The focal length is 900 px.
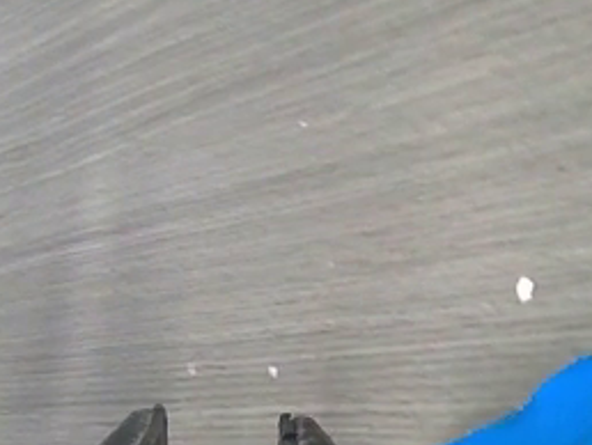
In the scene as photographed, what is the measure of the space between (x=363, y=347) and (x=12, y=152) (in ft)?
0.706

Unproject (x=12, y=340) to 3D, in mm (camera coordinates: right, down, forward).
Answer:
(-115, 48, 356)

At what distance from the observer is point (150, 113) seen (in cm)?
34.0

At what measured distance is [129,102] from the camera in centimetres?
34.9

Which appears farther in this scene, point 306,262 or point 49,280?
point 49,280

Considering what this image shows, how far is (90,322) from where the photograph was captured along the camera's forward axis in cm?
32.8

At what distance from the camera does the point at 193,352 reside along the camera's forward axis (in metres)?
0.289

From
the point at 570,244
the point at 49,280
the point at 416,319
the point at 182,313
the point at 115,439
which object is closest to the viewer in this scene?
the point at 115,439

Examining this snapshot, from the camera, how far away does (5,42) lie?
0.425 m

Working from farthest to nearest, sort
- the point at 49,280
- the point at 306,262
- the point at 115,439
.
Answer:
the point at 49,280
the point at 306,262
the point at 115,439

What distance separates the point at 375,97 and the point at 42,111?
176 mm

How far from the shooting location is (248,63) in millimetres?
312

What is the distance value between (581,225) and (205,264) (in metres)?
0.126

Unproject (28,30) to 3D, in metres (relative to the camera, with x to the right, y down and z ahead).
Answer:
(-0.122, -0.087, 0.415)

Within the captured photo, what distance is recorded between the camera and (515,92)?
0.243m

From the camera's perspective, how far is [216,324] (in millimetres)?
287

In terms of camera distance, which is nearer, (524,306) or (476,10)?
(524,306)

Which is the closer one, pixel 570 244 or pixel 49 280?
pixel 570 244

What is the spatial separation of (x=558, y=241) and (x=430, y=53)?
7.1 centimetres

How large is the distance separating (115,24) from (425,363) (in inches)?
8.21

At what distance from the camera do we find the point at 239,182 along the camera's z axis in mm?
298

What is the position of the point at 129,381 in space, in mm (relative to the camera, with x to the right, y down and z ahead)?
(-58, 55, 304)

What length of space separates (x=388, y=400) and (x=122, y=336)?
11.5 centimetres
